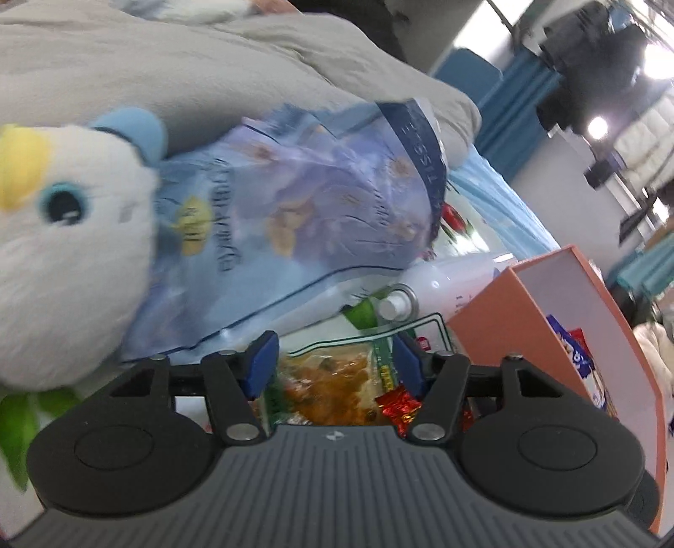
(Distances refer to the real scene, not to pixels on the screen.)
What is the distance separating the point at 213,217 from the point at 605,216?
2520mm

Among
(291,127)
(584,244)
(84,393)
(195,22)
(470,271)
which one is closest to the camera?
(84,393)

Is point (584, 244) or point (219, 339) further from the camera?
point (584, 244)

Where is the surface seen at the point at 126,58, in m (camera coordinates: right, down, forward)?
(-0.196, -0.190, 0.193)

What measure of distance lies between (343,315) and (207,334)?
110mm

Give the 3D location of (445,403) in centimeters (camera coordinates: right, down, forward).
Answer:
(2.7, 3.5, 7.1)

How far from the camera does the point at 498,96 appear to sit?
78.38 inches

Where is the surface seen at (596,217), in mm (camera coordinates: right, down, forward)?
(1880, -343, 1722)

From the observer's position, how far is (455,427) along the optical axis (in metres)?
0.061

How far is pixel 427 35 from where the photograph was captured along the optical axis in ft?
5.064

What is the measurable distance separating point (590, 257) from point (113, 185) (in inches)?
102.15

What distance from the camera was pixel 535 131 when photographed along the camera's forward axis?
186.7 centimetres

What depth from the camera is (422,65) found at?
5.375 ft

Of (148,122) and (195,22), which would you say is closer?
(148,122)

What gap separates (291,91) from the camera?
27.8cm

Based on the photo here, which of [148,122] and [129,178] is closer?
[129,178]

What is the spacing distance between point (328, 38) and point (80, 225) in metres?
0.584

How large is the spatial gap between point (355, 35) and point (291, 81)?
384 mm

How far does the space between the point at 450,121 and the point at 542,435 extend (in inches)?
26.18

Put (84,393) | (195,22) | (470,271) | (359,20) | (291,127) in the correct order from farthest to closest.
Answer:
(359,20) → (195,22) → (470,271) → (291,127) → (84,393)

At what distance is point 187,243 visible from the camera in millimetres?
148

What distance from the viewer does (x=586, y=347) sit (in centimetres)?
30.8

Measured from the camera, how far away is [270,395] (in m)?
0.160
